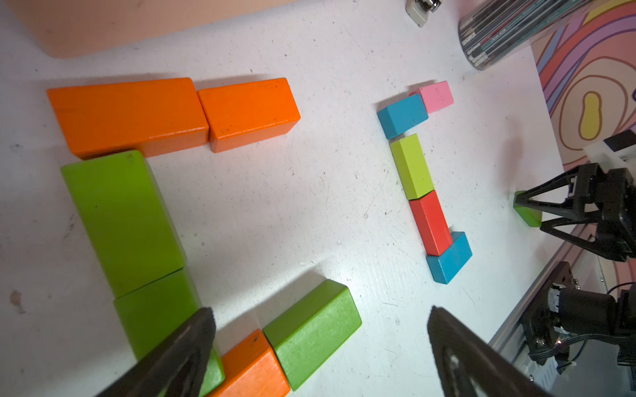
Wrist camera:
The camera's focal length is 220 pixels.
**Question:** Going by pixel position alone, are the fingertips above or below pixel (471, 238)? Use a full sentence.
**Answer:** The fingertips appear below pixel (471, 238) in the shot.

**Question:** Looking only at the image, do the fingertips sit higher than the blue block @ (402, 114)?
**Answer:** Nope.

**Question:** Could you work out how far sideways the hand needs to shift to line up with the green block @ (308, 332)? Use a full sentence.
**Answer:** The left/right gap between the gripper fingers and the green block @ (308, 332) measures 0.7 cm left.

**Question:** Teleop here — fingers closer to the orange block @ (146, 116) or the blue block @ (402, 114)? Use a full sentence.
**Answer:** Between the orange block @ (146, 116) and the blue block @ (402, 114), the closer to the fingers is the orange block.

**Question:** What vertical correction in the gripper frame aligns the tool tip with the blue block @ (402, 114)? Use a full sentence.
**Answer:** The TCP, moving up or down in the gripper's frame to center on the blue block @ (402, 114), needs to go 5.4 cm up.

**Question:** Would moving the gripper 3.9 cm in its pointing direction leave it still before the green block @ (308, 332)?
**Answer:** nope

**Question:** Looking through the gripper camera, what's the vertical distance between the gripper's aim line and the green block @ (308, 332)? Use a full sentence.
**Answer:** In the gripper frame, the green block @ (308, 332)'s up/down displacement from the approach line is 4.6 cm down.

